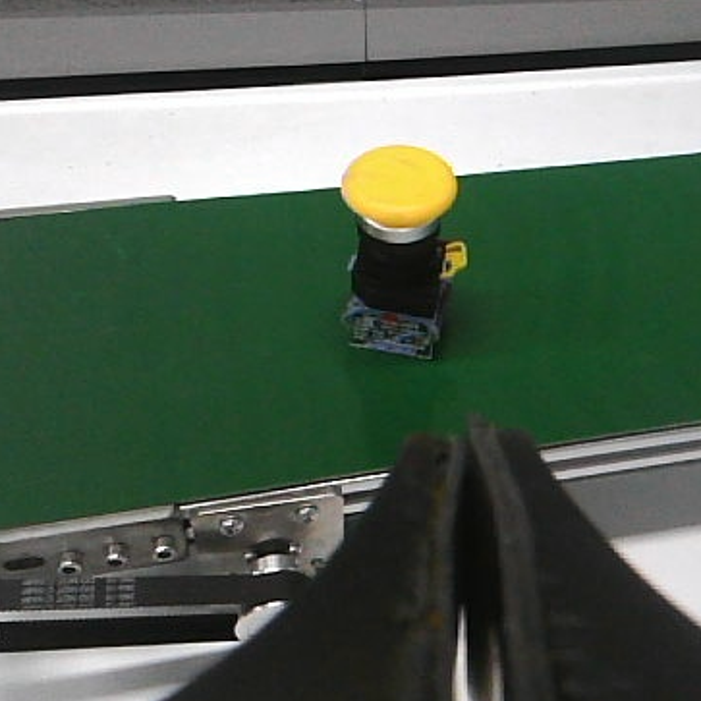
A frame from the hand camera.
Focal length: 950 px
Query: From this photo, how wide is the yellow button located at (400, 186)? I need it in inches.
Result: 1.5 in
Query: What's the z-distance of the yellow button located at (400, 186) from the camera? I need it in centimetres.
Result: 31.3 cm
